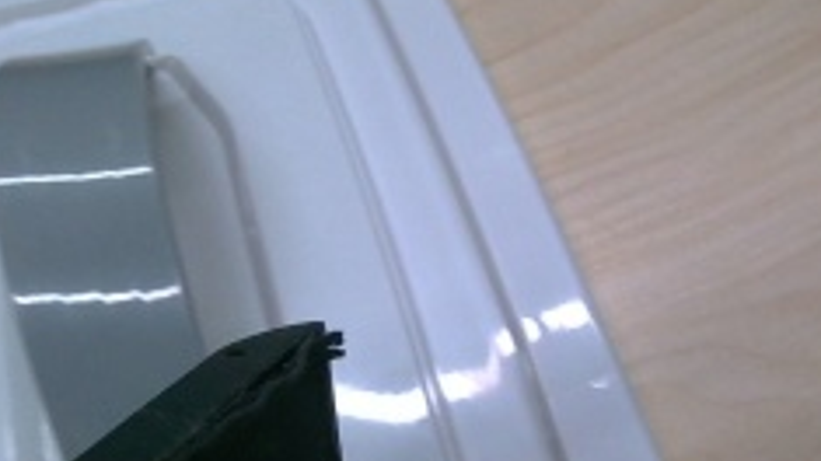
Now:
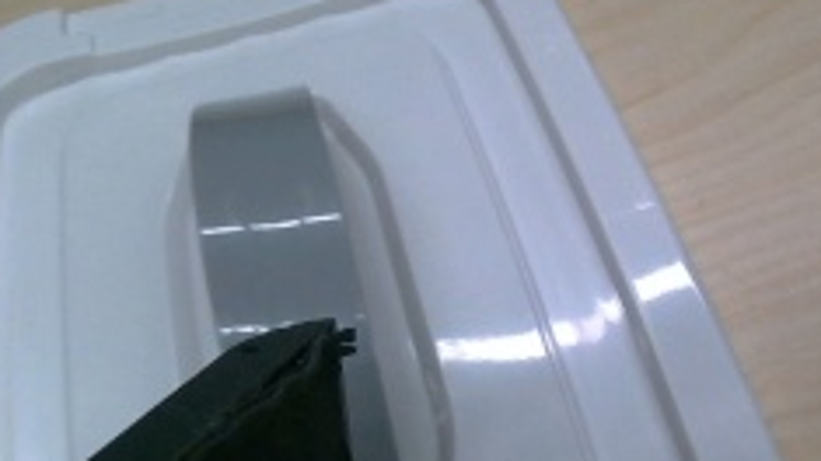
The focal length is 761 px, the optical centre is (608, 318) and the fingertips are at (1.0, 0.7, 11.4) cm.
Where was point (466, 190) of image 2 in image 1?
[322, 147]
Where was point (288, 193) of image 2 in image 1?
[93, 144]
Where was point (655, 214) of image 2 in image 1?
[517, 163]
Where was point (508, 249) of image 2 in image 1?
[364, 204]
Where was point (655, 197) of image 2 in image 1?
[519, 148]
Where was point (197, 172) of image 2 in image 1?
out of view
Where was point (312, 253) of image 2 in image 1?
[122, 209]
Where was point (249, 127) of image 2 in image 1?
[57, 75]
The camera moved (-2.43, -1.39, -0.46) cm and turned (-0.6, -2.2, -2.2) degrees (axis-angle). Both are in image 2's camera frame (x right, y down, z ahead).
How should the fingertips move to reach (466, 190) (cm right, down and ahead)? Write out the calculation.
In image 1: (322, 147)
Lens distortion: small
With the camera's turn undone = (322, 147) rotated by (0.6, 2.2, 2.2) degrees = (361, 131)
Parallax in x = 361 − 466 = -105 px
Pixels from centre = 361 − 608 = -247 px
Depth = (focal length × move right − pixels from centre × move ahead) / parallax = (761 × (-2.43) − (-247) × (-0.46)) / (-105) = (-1849.23 − 113.62) / (-105) = -1962.85 / (-105) = 18.7 cm
Right of the camera = (x − centre x) × depth / focal length = (466 − 608) × 18.7 / 761 = -3.5 cm
Down from the camera = (y − centre y) × depth / focal length = (190 − 318) × 18.7 / 761 = -3.1 cm
From the fingertips = (right, down, depth) − fingertips = (-3.5, -3.1, 18.7) − (1.0, 0.7, 11.4) = (-4.5, -3.8, 7.3) cm
Between the fingers? no
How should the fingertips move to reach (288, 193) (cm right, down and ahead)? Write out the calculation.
In image 1: (93, 144)
Lens distortion: small
With the camera's turn undone = (93, 144) rotated by (0.6, 2.2, 2.2) degrees = (140, 121)
Parallax in x = 140 − 288 = -148 px
Pixels from centre = 140 − 608 = -468 px
Depth = (focal length × move right − pixels from centre × move ahead) / parallax = (761 × (-2.43) − (-468) × (-0.46)) / (-148) = (-1849.23 − 215.28) / (-148) = -2064.51 / (-148) = 13.9 cm
Right of the camera = (x − centre x) × depth / focal length = (288 − 608) × 13.9 / 761 = -5.8 cm
Down from the camera = (y − centre y) × depth / focal length = (193 − 318) × 13.9 / 761 = -2.3 cm
From the fingertips = (right, down, depth) − fingertips = (-5.8, -2.3, 13.9) − (1.0, 0.7, 11.4) = (-6.8, -3.0, 2.5) cm
Between the fingers? no
